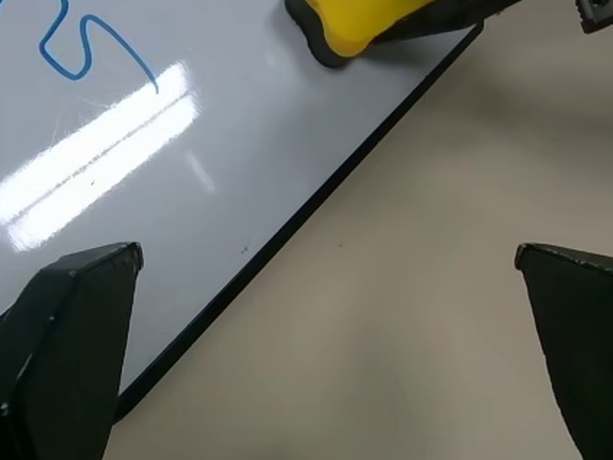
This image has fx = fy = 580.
Give me the depth of the drawing at (64, 6). Roughly is fine. -> 17 cm
How far apart, point to point, are the spot at pixel (448, 144) and the drawing at (64, 6)? Roughly is fine. -> 16 cm
How far off is the spot at pixel (385, 180) from whoever took this picture? Roughly is fine. -> 23 cm
How far off is the spot at pixel (375, 357) from the spot at pixel (80, 125)? Roughly is fine. -> 11 cm
Let me know whether the spot at pixel (299, 170) is farther from the camera than 29 cm. (Y/N) -> N
camera-to-spot at pixel (448, 144) minus camera-to-spot at pixel (375, 357)? Roughly is fine. -> 7 cm
camera to the spot at pixel (311, 443) distance pls
Roughly is fine. -> 16 cm
